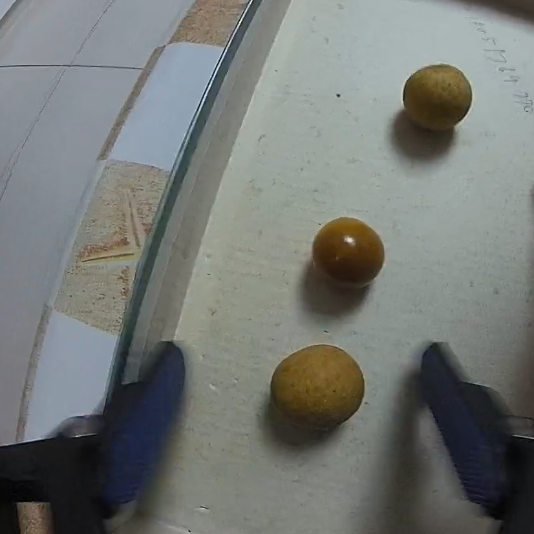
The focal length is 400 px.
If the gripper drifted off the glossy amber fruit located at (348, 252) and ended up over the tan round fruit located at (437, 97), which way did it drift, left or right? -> right
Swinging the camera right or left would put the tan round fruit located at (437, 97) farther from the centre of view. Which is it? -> left
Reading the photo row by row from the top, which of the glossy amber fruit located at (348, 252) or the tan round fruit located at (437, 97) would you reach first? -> the tan round fruit
